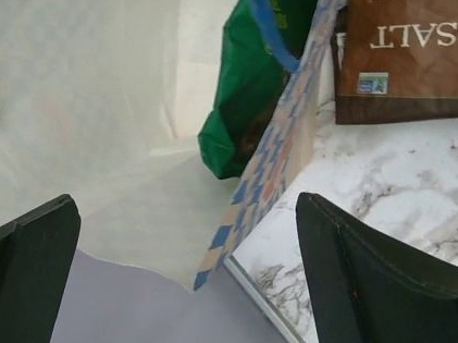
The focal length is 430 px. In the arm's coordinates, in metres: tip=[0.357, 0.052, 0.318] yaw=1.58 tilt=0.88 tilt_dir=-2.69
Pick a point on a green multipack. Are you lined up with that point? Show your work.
Green multipack: at (229, 136)
Where the gripper would land, going straight down: (337, 139)
Error right in the picture ≈ -0.036 m
Error up in the picture ≈ 0.014 m
Picture right, in the arm's axes = (cos(yaw), sin(yaw)) = (cos(1.58), sin(1.58)) = (-0.009, 1.000)
Picture up, in the arm's axes = (-sin(yaw), cos(yaw)) = (-1.000, -0.009)
Move = error right * picture right + error up * picture up = -0.036 * (-0.009, 1.000) + 0.014 * (-1.000, -0.009) = (-0.014, -0.036) m
Goal = tip + move = (0.357, 0.052) + (-0.014, -0.036) = (0.343, 0.016) m
Distance to move = sqrt((-0.014)^2 + (-0.036)^2) = 0.039 m
Lined up (within 0.02 m)? 0.039 >= 0.02, so no
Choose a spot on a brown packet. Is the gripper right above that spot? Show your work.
Brown packet: at (446, 16)
Where the gripper would land, going straight down: (337, 139)
Error right in the picture ≈ 0.088 m
Error up in the picture ≈ 0.101 m
Picture right, in the arm's axes = (cos(yaw), sin(yaw)) = (cos(1.58), sin(1.58)) = (-0.009, 1.000)
Picture up, in the arm's axes = (-sin(yaw), cos(yaw)) = (-1.000, -0.009)
Move = error right * picture right + error up * picture up = 0.088 * (-0.009, 1.000) + 0.101 * (-1.000, -0.009) = (-0.102, 0.087) m
Goal = tip + move = (0.357, 0.052) + (-0.102, 0.087) = (0.255, 0.139) m
Distance to move = sqrt((-0.102)^2 + 0.087^2) = 0.134 m
Lined up (within 0.02 m)? 0.134 >= 0.02, so no
